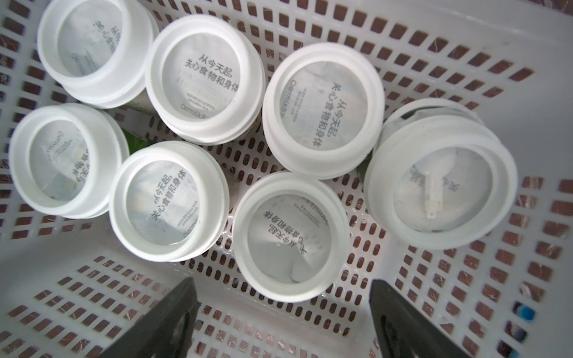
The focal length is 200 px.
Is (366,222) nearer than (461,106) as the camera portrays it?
No

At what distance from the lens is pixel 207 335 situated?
16.7 centimetres

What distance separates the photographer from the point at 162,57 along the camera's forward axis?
120 millimetres

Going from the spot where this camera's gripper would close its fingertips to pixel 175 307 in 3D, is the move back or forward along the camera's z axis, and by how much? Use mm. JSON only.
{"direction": "back", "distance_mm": 17}

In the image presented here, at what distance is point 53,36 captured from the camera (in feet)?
0.410

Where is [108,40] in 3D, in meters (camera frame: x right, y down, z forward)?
(-0.113, -0.083, 0.131)

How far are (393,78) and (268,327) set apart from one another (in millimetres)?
217

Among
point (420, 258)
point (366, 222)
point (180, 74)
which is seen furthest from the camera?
point (366, 222)

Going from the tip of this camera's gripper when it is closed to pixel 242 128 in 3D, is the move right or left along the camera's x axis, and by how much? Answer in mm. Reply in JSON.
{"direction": "left", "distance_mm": 25}

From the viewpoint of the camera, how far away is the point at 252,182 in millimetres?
201

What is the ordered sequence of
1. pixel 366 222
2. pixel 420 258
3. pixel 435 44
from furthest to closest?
pixel 366 222 > pixel 420 258 > pixel 435 44

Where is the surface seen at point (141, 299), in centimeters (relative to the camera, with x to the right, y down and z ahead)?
(-12.2, 10.0, 17.4)

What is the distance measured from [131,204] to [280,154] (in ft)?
0.318

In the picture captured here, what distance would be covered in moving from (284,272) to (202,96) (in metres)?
0.113

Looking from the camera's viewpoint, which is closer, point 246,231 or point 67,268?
point 246,231

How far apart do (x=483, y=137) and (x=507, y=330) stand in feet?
0.310

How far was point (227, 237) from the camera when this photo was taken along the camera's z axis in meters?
0.199

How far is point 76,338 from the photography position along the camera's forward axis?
5.46 inches

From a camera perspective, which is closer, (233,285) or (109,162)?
(109,162)

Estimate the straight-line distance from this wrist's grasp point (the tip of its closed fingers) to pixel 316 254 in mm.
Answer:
30

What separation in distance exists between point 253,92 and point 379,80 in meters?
0.070

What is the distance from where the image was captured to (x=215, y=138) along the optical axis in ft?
0.407

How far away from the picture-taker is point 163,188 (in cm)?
12.8

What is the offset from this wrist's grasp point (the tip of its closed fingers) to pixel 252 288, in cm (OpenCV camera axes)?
(-3.0, 5.3, 10.4)

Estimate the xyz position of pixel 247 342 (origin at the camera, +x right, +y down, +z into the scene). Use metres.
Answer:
(-0.029, 0.132, 0.171)

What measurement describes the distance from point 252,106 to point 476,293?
0.170 m

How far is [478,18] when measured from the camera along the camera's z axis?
88 mm
